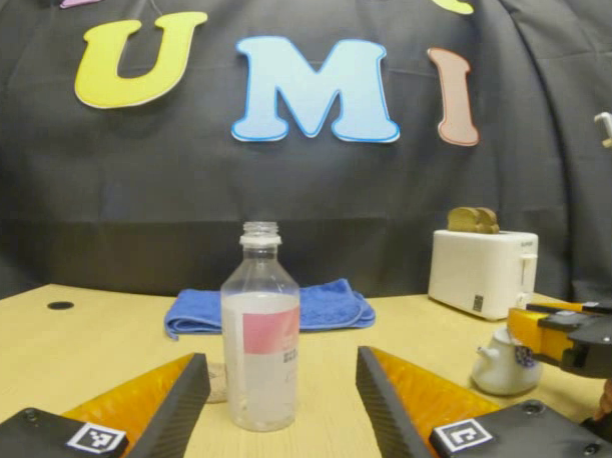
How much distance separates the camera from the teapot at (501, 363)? Around 26.2 cm.
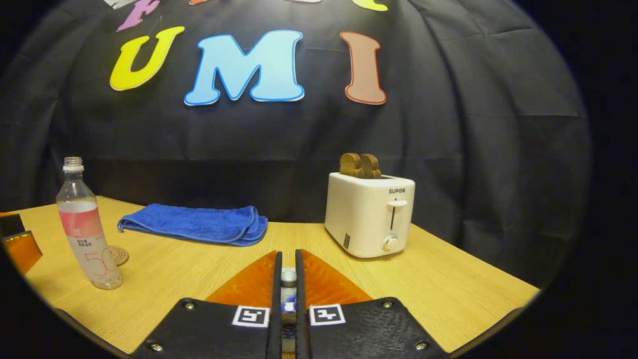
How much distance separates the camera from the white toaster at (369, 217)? Around 34.0 cm.
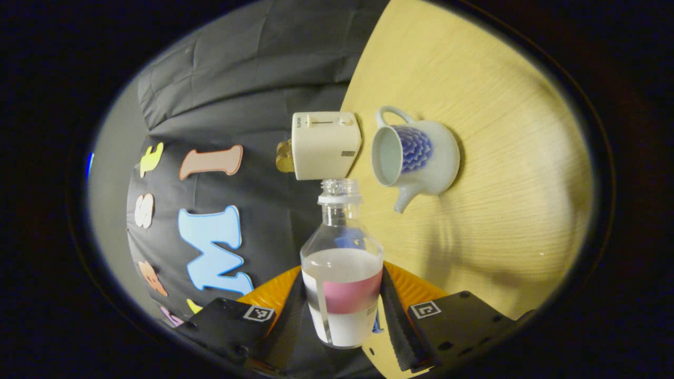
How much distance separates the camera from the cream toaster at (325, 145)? Around 34.7 cm.
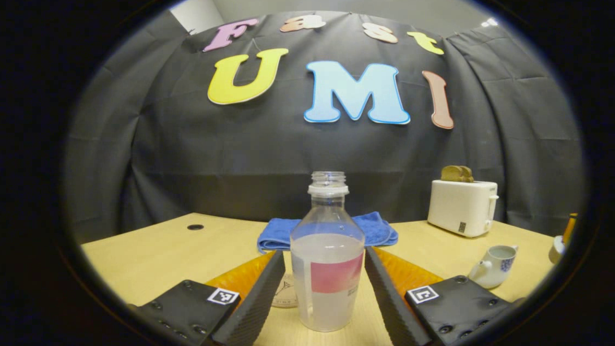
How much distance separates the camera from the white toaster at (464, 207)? Around 32.2 cm.
